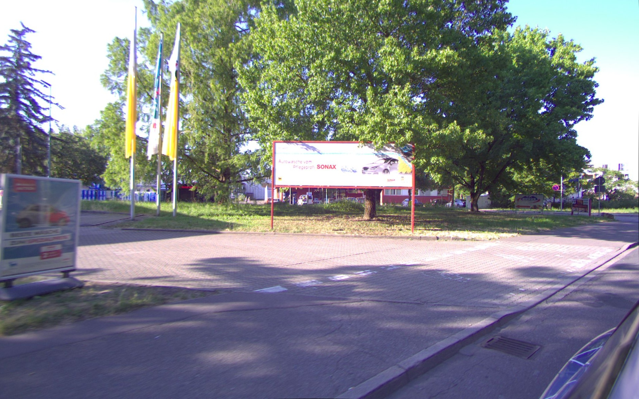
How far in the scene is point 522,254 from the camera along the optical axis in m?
8.87

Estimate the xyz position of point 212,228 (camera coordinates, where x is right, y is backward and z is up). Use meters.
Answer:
(-3.68, -11.87, -1.14)

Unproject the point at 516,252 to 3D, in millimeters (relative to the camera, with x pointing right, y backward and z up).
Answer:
(5453, -8979, -1482)

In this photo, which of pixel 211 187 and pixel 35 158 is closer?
pixel 211 187

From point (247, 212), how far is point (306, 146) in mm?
6597

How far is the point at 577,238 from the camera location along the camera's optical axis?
11.4m

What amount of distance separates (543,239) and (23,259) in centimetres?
1330

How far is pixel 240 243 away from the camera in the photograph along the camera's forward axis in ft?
30.8

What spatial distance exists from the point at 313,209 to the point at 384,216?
4796mm

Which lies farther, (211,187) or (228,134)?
(228,134)

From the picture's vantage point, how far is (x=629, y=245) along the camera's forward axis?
10.5 meters

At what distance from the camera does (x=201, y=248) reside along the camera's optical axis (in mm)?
8483

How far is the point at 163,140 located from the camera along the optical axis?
15305 millimetres

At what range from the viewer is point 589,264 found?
7728 mm

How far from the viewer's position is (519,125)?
57.0 feet

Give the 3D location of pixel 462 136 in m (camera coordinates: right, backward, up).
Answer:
(4.79, -10.77, 1.86)

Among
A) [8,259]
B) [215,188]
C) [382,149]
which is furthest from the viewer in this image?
[215,188]

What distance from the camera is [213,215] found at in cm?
1584

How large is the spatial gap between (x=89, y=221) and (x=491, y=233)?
50.5 feet

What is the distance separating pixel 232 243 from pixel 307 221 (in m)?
5.53

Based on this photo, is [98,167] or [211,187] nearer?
[211,187]

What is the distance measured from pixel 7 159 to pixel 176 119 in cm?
1453

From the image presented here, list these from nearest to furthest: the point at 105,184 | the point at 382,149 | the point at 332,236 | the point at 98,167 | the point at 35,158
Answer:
the point at 332,236
the point at 382,149
the point at 105,184
the point at 35,158
the point at 98,167
